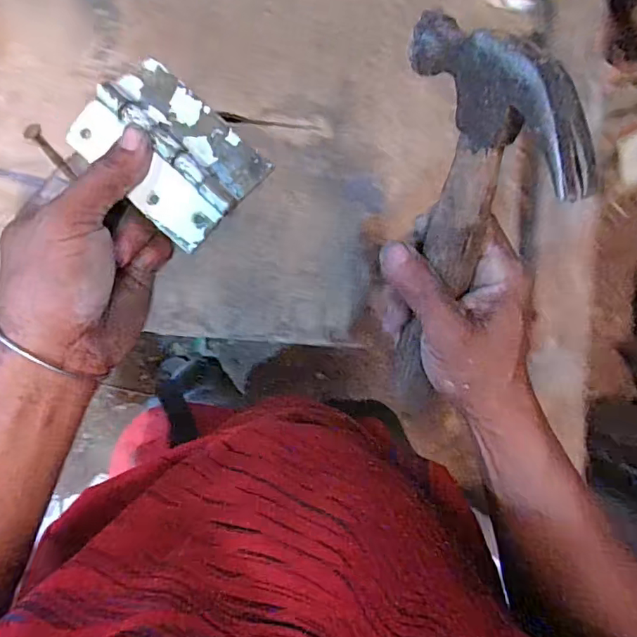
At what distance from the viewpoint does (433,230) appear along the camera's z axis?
0.990 feet

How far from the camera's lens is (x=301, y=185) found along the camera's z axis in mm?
655

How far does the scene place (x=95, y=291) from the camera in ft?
0.84

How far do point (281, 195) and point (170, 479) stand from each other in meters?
0.40

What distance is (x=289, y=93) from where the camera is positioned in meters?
0.66

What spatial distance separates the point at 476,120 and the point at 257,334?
0.42 m

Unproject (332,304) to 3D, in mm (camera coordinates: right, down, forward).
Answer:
(18, -18, 644)

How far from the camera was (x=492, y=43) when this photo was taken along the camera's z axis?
9.38 inches

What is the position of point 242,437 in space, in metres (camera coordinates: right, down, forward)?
(-0.058, 0.092, 0.393)

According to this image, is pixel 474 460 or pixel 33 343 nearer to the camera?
pixel 33 343

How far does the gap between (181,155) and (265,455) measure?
0.688 ft

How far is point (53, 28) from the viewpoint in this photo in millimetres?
615

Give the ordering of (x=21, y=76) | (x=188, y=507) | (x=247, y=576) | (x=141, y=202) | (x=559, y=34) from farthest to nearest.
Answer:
(x=559, y=34) → (x=21, y=76) → (x=188, y=507) → (x=141, y=202) → (x=247, y=576)

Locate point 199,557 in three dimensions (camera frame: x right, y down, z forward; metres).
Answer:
(-0.062, 0.125, 0.267)

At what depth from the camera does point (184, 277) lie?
62.4cm

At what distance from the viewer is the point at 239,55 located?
2.121ft

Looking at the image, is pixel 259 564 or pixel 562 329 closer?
pixel 259 564

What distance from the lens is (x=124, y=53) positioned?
0.62 m

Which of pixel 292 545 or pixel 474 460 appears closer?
pixel 292 545

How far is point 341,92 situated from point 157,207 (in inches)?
18.25

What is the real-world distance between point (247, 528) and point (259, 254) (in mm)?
406

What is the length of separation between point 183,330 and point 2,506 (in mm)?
355

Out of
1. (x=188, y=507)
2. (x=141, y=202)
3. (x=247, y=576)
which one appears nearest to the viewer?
(x=247, y=576)
